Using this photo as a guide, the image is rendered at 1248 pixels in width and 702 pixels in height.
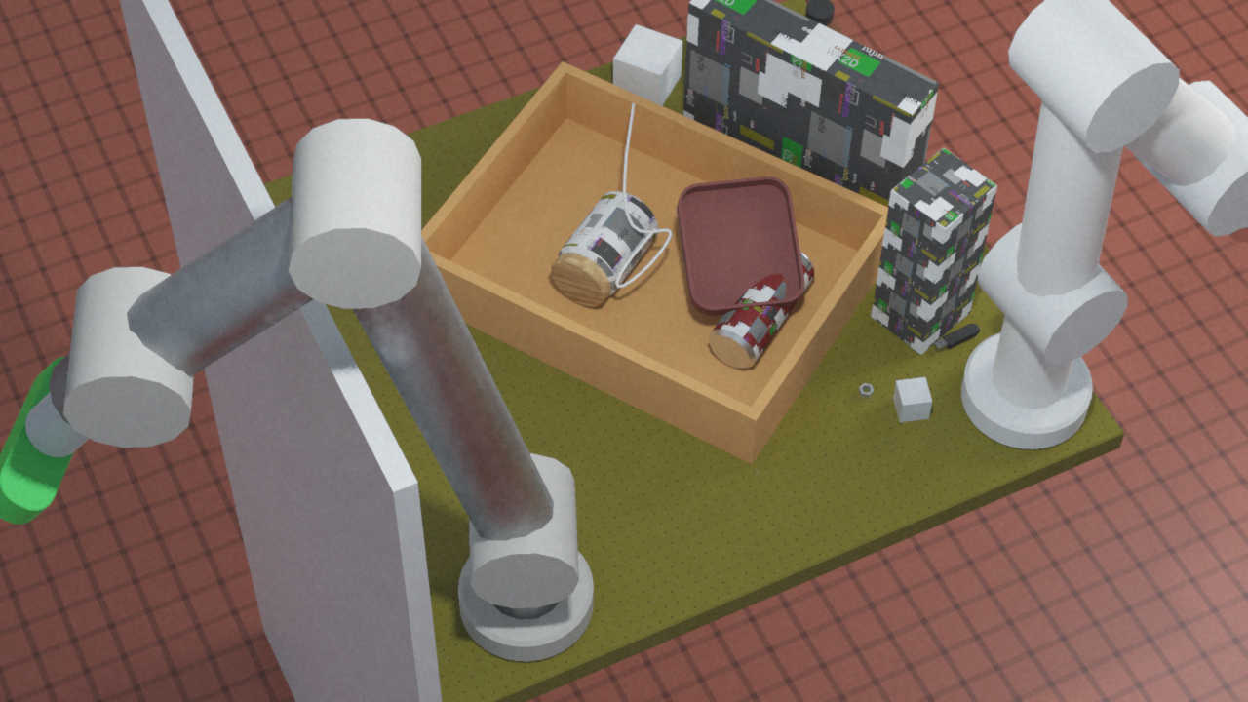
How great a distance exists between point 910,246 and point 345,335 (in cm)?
57.5

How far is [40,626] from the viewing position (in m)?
3.194

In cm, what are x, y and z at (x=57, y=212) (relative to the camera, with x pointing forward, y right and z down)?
(362.4, -87.6, -21.5)

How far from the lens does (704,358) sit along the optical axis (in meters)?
2.357

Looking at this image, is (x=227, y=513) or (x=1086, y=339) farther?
(x=227, y=513)

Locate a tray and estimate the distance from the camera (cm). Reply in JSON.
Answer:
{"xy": [738, 242], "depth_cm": 236.2}

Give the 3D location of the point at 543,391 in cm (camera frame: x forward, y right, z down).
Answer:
(233.5, -8.0, 4.0)

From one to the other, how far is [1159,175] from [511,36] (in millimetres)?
1897

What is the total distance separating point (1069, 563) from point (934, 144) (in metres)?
0.782

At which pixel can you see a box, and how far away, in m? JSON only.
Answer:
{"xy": [806, 95], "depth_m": 2.373}

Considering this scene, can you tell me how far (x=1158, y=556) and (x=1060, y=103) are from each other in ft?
4.939

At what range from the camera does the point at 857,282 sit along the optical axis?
235.1 centimetres

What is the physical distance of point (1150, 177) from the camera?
368.9 cm

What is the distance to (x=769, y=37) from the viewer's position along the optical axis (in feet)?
7.733

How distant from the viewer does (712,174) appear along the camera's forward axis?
247.9 cm

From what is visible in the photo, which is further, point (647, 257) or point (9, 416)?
point (9, 416)

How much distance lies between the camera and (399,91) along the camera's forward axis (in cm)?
378.0

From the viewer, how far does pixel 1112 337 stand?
11.493 ft

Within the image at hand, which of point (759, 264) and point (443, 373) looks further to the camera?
point (759, 264)
